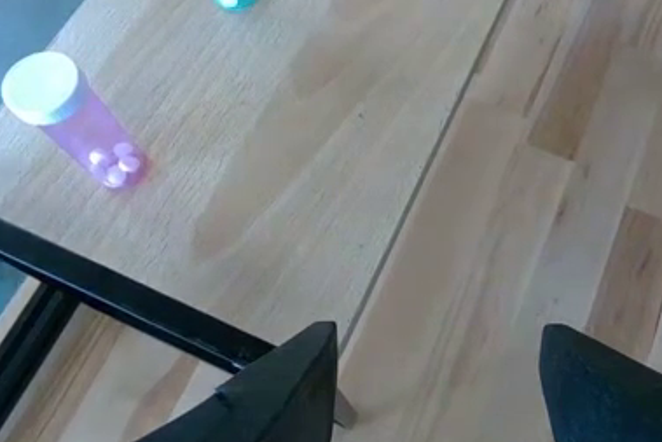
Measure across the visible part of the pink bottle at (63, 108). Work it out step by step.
Actual size ≈ 6.4 cm
Endpoints: (17, 62), (137, 182)
Apparent size = sqrt((137 - 17)^2 + (182 - 62)^2) = 170 px
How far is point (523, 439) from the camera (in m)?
0.352
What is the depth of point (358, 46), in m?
0.272
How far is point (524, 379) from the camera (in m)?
0.364
